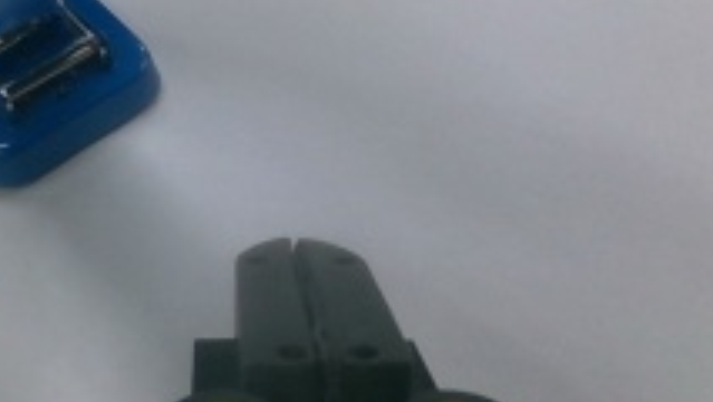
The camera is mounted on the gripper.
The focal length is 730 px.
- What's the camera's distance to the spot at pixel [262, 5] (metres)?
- about 0.191 m
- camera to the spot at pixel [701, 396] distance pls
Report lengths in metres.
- about 0.143 m
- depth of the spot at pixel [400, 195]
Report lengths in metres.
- about 0.161 m
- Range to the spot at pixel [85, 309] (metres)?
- about 0.134 m
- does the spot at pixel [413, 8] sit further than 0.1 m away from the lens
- yes
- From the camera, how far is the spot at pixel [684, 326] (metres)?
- about 0.151 m
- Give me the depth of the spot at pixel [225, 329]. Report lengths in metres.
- about 0.136 m
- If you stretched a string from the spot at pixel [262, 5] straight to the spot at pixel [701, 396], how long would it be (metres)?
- about 0.132 m
